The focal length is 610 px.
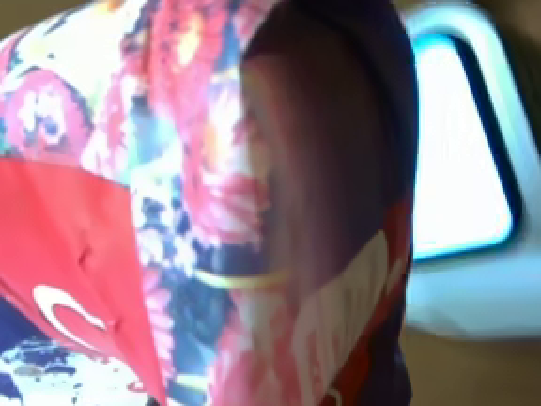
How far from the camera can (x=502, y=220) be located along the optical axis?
0.22 m

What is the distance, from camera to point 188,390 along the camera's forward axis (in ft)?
0.22

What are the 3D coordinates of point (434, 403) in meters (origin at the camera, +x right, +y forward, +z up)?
(0.079, 0.305, -0.097)

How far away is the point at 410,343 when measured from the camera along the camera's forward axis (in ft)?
1.06

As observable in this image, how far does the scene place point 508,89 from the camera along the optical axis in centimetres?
21.3

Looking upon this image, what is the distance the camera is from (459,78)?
22.0 centimetres

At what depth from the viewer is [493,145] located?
0.22m

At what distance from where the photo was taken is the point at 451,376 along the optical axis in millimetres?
301

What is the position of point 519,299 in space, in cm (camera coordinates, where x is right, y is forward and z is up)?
(8.8, 22.4, -3.4)

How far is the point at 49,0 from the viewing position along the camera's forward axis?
1.078 feet

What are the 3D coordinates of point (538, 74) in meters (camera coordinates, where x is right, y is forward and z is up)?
(0.099, 0.234, 0.048)

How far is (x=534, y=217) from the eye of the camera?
0.694ft
